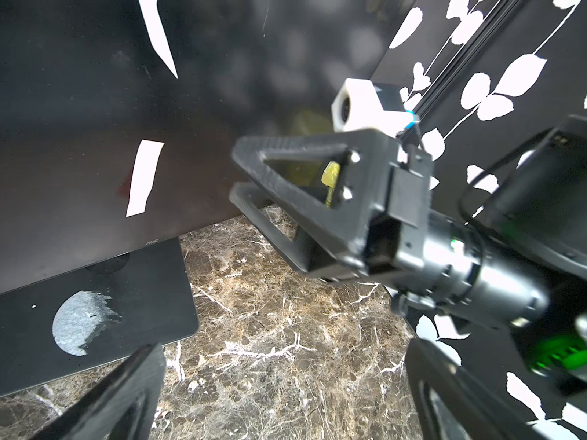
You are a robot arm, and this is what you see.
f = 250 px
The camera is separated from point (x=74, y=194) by nineteen centimetres.
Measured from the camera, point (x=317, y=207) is twelve centimetres away.
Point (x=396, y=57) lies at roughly sixty-two centimetres from the camera.
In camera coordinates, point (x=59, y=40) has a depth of thirteen centimetres.
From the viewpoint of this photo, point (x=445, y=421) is nine centimetres away.
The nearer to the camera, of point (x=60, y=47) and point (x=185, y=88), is point (x=60, y=47).
